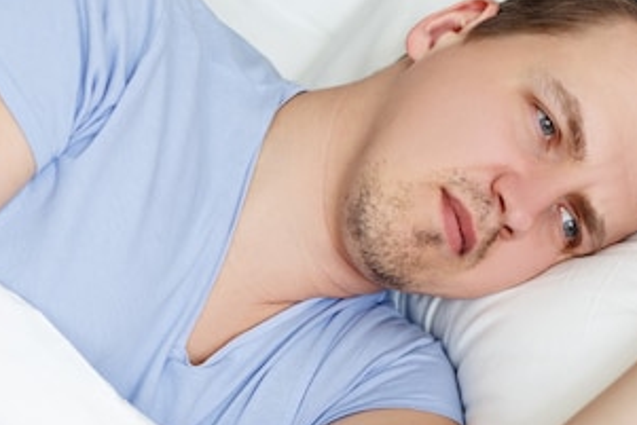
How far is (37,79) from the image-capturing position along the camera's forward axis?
1.21 m

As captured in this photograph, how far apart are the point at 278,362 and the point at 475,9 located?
1.16 ft

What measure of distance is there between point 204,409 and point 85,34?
307 mm

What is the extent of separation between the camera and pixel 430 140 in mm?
1268

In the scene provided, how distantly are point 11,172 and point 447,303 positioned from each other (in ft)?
1.30

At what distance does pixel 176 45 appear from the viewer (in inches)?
53.0

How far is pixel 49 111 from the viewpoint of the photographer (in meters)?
1.22

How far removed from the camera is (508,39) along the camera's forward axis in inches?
52.3

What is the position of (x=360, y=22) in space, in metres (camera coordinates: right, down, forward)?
(0.04, -0.20, 1.72)

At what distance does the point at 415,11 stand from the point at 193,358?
479 millimetres

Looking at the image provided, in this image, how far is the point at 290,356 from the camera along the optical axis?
134 centimetres

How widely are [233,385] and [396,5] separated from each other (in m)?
0.51

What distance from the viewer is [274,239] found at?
4.42 feet

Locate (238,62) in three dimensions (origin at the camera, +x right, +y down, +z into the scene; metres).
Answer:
(-0.07, -0.13, 1.42)

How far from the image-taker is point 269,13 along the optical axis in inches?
71.8

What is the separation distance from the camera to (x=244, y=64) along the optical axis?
1425mm

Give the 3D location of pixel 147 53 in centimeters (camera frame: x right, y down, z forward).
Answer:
(-14, -13, 132)

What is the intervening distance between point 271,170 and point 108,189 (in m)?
0.15
